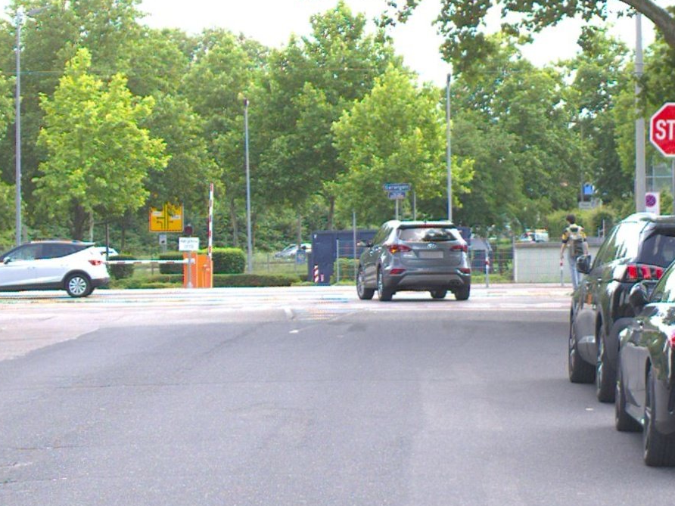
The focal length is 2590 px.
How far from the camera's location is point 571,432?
1919cm

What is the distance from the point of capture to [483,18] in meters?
49.4

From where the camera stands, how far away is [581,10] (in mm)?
48060

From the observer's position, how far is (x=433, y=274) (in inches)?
2103

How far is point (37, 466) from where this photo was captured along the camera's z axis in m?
16.6

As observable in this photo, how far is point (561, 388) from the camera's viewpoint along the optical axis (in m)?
24.2
